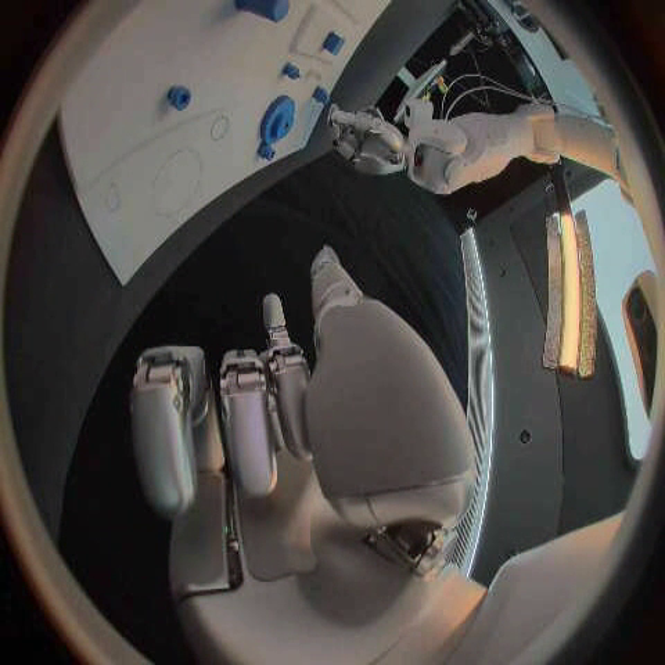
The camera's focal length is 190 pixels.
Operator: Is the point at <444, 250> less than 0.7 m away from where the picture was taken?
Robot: No
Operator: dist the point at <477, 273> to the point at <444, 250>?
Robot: 0.5 m
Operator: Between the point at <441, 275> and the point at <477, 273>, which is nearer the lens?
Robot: The point at <441, 275>
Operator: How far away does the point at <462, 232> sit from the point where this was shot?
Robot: 2.1 m
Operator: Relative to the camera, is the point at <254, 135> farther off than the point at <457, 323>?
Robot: No
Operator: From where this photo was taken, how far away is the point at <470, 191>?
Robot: 1.8 m
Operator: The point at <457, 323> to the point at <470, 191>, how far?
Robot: 1.7 m
